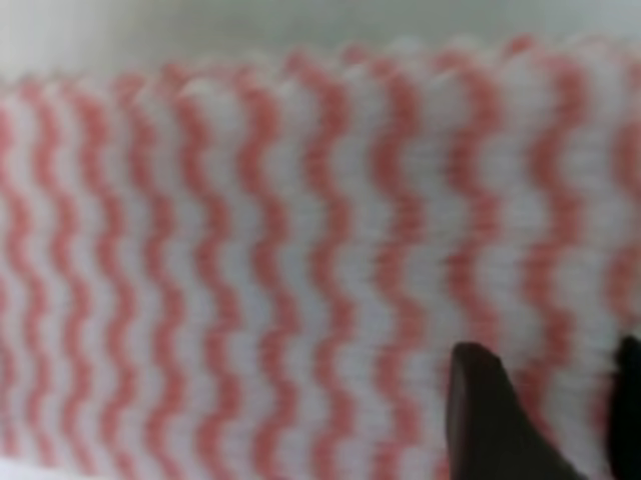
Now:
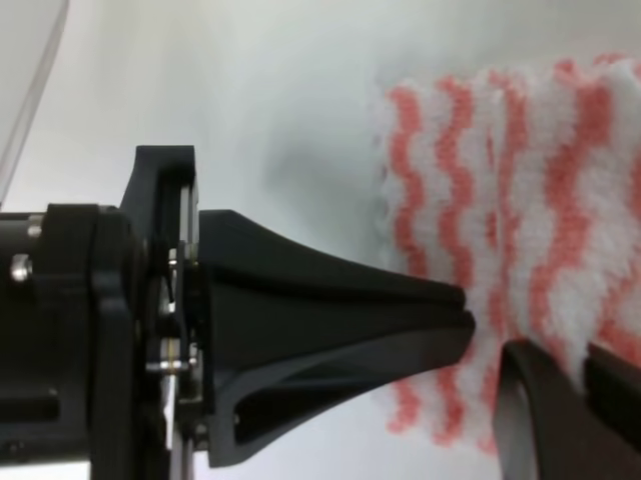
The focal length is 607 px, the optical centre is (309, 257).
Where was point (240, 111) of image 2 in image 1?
out of view
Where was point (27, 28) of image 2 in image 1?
out of view
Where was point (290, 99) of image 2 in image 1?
out of view
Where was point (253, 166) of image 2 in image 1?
out of view
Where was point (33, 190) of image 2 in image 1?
out of view
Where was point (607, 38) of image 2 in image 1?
[20, 44]
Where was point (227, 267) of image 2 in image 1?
out of view
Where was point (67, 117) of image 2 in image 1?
out of view
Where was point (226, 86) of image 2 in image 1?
out of view
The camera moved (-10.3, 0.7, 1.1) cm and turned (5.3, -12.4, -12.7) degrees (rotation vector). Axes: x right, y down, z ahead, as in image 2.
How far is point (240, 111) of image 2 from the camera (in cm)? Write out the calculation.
In image 1: out of view, so can't triangulate
Depth: about 22.6 cm
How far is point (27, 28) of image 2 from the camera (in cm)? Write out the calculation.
In image 1: out of view, so can't triangulate
Depth: about 29.2 cm
